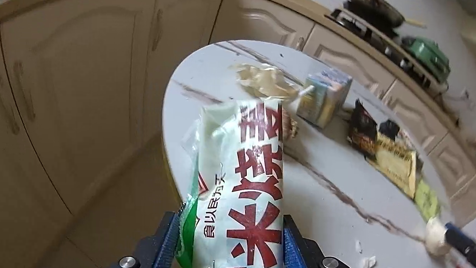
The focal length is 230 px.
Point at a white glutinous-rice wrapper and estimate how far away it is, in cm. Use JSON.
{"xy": [237, 251], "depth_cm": 10.2}
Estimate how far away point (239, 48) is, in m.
0.344
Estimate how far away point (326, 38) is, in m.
0.721
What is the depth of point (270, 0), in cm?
70.9
